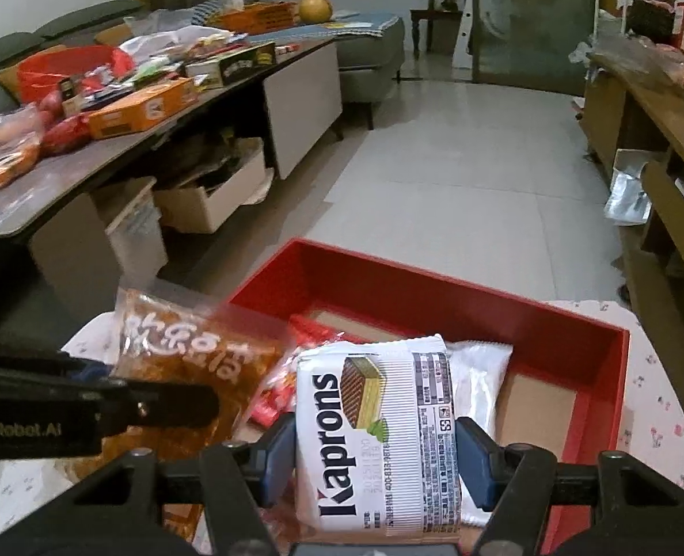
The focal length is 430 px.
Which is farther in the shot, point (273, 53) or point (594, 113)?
point (594, 113)

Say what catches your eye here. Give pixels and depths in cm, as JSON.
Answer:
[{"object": "white floral cloth", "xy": [658, 386], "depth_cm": 28.7}, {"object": "long table", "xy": [83, 167], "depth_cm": 50.5}, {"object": "white packet", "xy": [480, 380], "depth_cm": 28.6}]

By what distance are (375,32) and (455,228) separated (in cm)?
83.9

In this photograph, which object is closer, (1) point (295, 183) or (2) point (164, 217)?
(2) point (164, 217)

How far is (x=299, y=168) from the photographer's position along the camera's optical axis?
136.7cm

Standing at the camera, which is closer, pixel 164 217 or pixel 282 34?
pixel 164 217

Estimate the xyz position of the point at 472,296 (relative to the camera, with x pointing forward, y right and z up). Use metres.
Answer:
(0.310, 0.097, -0.013)

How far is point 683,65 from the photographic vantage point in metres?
0.661

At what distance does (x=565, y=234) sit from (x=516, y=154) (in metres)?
0.515

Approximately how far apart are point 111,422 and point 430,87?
2384mm

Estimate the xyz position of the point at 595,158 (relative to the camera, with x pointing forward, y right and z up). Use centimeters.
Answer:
(130.0, 88.9, 45.3)

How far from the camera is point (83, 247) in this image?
0.476 metres

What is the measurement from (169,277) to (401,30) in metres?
1.722

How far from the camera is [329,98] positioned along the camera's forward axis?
1.342 m

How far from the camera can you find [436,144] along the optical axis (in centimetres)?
146.8

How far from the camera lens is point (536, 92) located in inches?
81.57

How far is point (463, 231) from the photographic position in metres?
1.005

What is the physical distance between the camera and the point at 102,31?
163.7 cm
